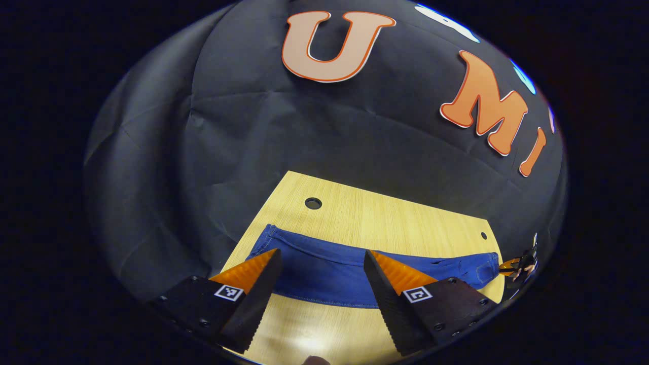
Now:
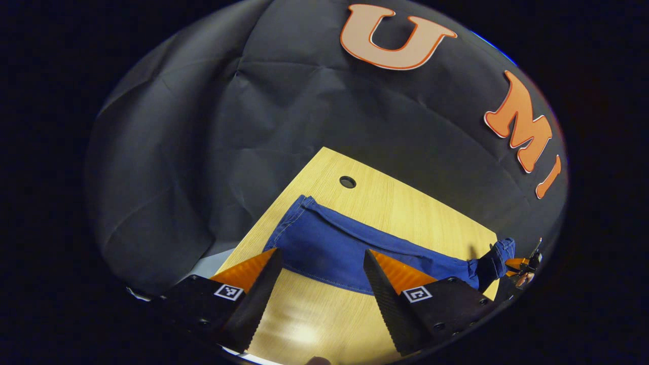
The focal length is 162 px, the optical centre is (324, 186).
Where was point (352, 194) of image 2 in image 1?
[318, 214]
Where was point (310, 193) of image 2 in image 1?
[276, 221]
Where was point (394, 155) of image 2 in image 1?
[355, 168]
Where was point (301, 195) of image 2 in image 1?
[268, 225]
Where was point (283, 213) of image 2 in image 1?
[255, 242]
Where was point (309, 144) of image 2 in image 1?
[274, 171]
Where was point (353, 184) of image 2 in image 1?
[319, 204]
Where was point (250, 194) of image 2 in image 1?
[231, 224]
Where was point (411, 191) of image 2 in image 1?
[382, 199]
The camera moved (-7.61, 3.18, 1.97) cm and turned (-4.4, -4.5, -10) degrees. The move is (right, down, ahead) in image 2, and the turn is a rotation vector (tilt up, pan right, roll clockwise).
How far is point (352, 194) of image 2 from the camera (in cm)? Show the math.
Match in image 1: (318, 214)
Lens distortion: small
Corrected for the turn = (318, 214) rotated by (4.4, 4.5, 10) degrees = (327, 201)
Disparity in x = 327 - 352 = -25 px
Pixels from centre = 327 - 324 = 3 px
Depth = (focal length * move right - pixels from centre * move ahead) / disparity = (162 * (-7.61) - 3 * 1.97) / (-25) = (-1232.82 - 5.91) / (-25) = -1238.73 / (-25) = 49.5 cm
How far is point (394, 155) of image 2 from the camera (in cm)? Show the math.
Match in image 1: (355, 168)
Lens distortion: too large to triangulate
Estimated depth: about 51.0 cm
